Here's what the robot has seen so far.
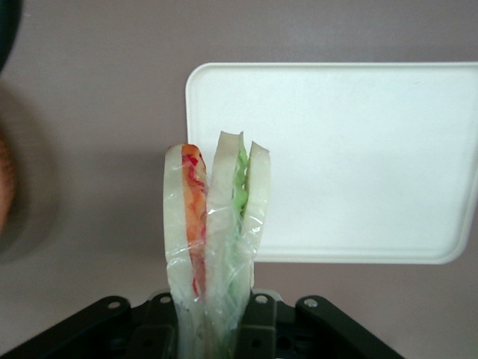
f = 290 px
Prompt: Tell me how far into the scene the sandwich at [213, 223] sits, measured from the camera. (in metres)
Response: I'd estimate 0.134m.

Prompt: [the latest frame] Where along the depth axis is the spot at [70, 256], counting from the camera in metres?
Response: It's about 0.443m away.

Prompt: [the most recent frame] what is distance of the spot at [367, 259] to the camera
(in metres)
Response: 0.427m.

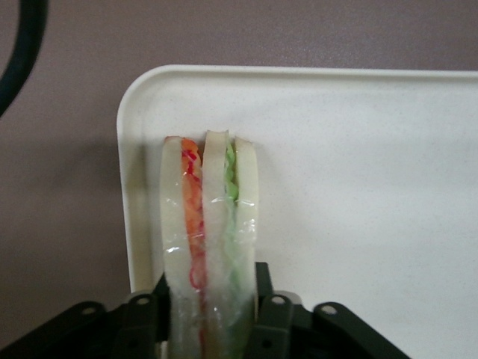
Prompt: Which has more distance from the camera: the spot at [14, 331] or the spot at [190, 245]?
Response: The spot at [14, 331].

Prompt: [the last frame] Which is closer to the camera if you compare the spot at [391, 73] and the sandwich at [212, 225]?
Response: The sandwich at [212, 225], by the look of it.

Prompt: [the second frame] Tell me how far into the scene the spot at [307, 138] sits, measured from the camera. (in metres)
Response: I'd say 0.177m.

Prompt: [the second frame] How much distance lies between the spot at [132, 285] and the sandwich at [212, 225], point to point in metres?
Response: My estimate is 0.096m.

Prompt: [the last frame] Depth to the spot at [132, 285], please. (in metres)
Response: The spot at [132, 285] sits about 0.187m away.

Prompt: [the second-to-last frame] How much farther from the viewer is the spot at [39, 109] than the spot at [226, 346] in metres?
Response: Something like 0.276m.

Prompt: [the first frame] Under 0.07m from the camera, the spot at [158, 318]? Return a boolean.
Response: false

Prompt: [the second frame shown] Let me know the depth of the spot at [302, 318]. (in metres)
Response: The spot at [302, 318] sits about 0.111m away.

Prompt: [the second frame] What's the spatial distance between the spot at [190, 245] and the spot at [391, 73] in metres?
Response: My estimate is 0.147m.

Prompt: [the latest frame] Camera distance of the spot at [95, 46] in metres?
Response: Looks like 0.164m.

